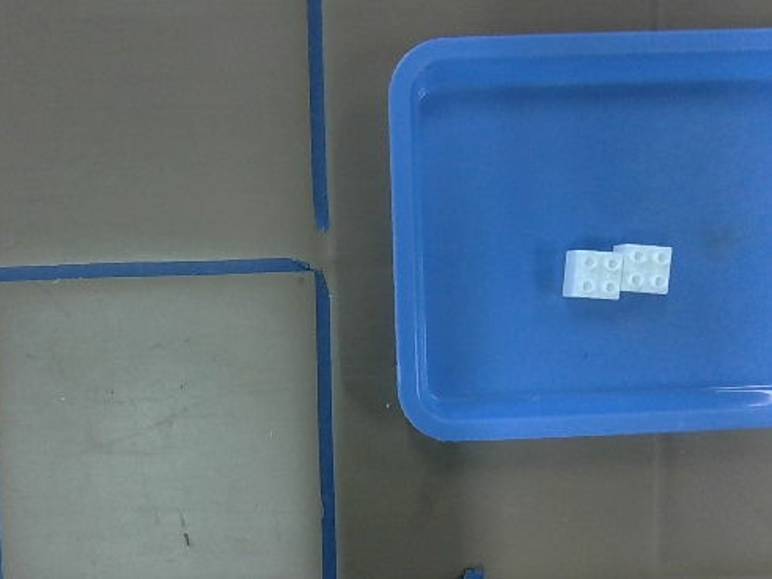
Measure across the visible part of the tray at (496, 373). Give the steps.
Real size ≈ 26.7 cm
Edge pixels: (589, 33), (601, 435)
Size in the image = √((601 - 589)² + (435 - 33)²) = 402 px
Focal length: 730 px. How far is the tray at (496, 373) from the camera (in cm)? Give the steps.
Distance = focal length · real size / size in the image = 730 · 26.7 / 402 = 48.5 cm
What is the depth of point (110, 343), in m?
0.52
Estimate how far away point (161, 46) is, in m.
0.50
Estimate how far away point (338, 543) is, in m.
0.53
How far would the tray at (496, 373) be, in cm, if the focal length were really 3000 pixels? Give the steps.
Distance = focal length · real size / size in the image = 3000 · 26.7 / 402 = 199.3 cm
